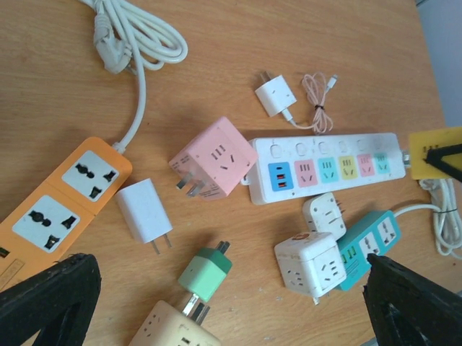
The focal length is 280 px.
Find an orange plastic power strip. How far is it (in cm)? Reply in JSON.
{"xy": [47, 223], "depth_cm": 21.9}
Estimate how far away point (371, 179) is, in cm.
42.5
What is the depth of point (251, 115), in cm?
37.6
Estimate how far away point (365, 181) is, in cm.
41.8
